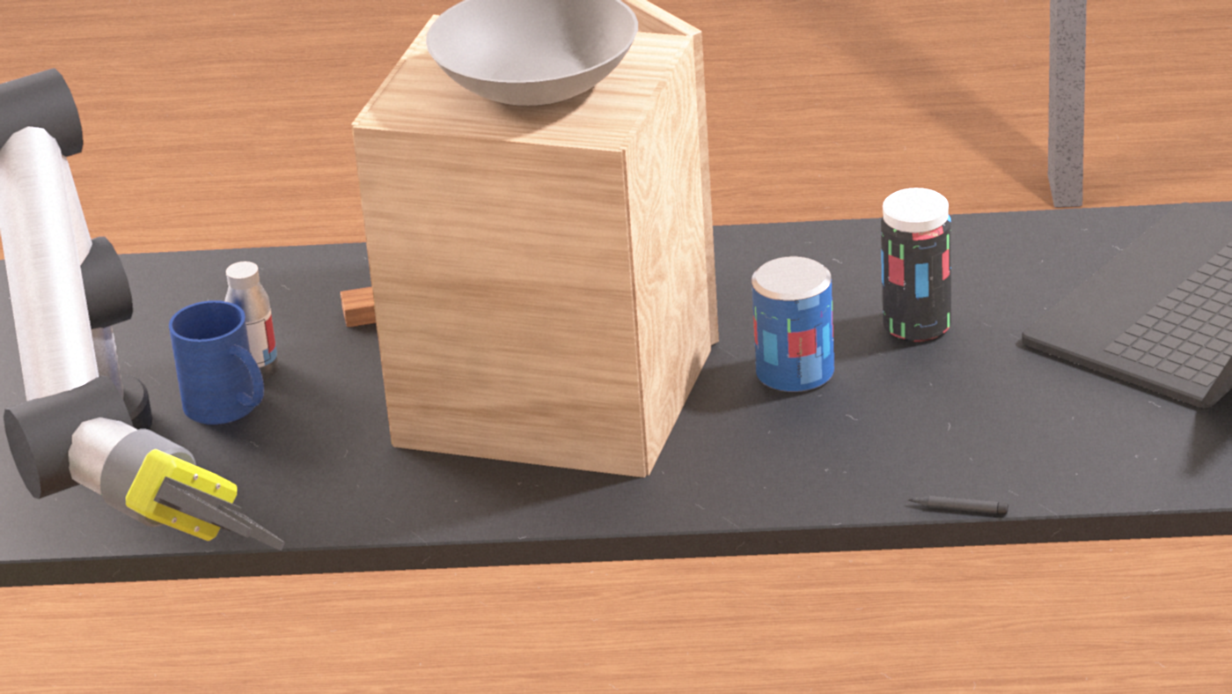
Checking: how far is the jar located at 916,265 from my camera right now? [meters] 2.91 meters
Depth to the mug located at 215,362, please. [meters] 2.89 meters
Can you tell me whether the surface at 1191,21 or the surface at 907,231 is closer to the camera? the surface at 907,231
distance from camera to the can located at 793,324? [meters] 2.86 meters
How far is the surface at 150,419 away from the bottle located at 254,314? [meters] 0.14 meters
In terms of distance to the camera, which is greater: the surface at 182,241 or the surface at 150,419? the surface at 182,241
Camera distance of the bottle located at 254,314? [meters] 2.95 meters
